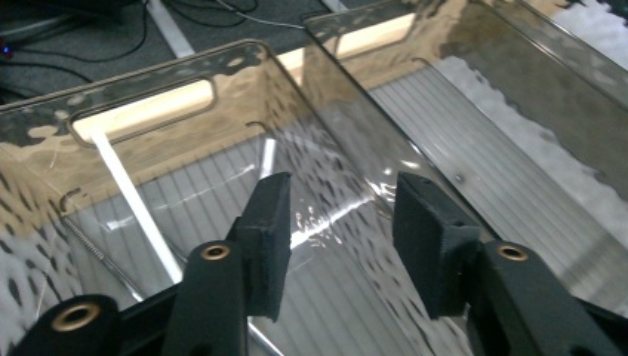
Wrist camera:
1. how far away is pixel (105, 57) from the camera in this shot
1188 mm, roughly.
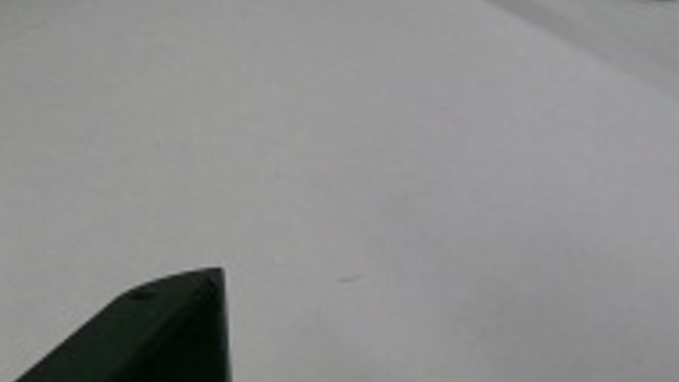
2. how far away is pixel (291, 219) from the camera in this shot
184 mm, roughly.
